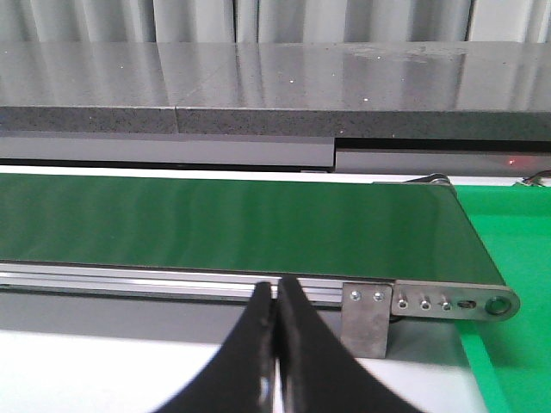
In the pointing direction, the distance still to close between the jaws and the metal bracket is 15 cm.
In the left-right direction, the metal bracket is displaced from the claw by 6 cm right.
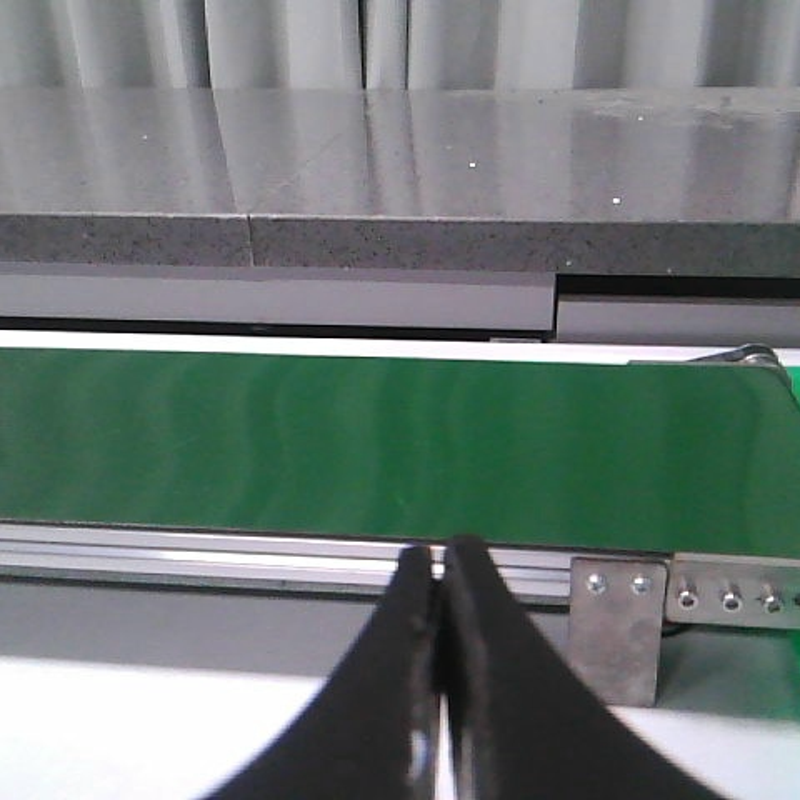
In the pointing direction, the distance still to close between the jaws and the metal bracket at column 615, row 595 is 14 cm.
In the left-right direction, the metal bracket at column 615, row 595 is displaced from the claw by 6 cm right.
